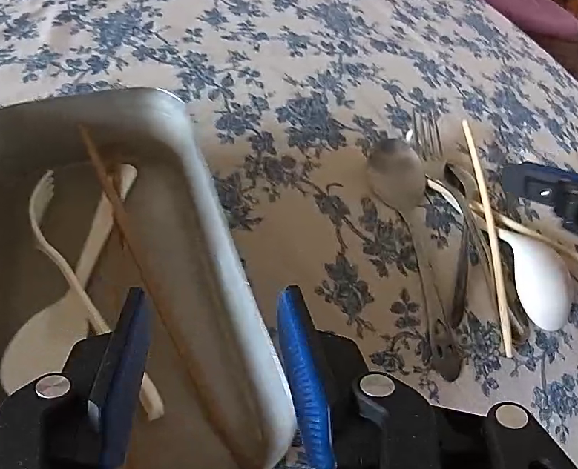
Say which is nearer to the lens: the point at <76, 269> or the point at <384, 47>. The point at <76, 269>.
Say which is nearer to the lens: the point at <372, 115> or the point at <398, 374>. The point at <398, 374>.
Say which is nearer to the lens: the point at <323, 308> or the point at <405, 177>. The point at <323, 308>.
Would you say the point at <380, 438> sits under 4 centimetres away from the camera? No.
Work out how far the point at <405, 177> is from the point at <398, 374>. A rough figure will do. 14 centimetres.
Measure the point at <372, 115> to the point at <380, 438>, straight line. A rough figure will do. 31 centimetres.
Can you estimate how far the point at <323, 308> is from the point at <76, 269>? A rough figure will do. 13 centimetres.
